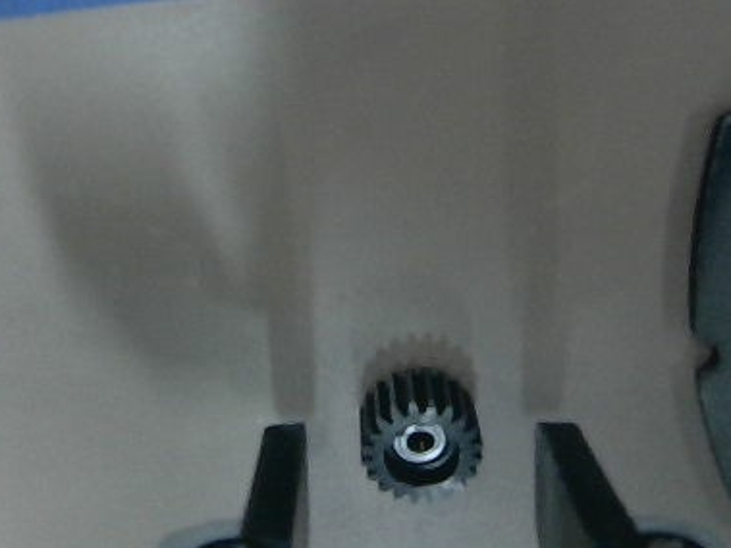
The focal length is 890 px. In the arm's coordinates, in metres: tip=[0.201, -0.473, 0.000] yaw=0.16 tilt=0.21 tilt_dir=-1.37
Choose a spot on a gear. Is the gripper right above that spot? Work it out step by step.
Gear: at (419, 421)
Going straight down, the gripper lands at: (419, 476)
Gap right in the image ≈ 0.000 m
Gap up in the image ≈ 0.012 m
Image right, in the arm's axes = (cos(yaw), sin(yaw)) = (cos(0.16), sin(0.16)) = (0.987, 0.159)
Image up, in the arm's axes = (-sin(yaw), cos(yaw)) = (-0.159, 0.987)
Move = gap right × image right + gap up × image up = 0.000 × (0.987, 0.159) + 0.012 × (-0.159, 0.987) = (-0.002, 0.012) m
New position = tip + move = (0.201, -0.473) + (-0.002, 0.012) = (0.199, -0.461) m
Length of the move = √((-0.002)² + 0.012²) = 0.012 m
Lined up (within 0.02 m)? 0.012 < 0.02, so yes
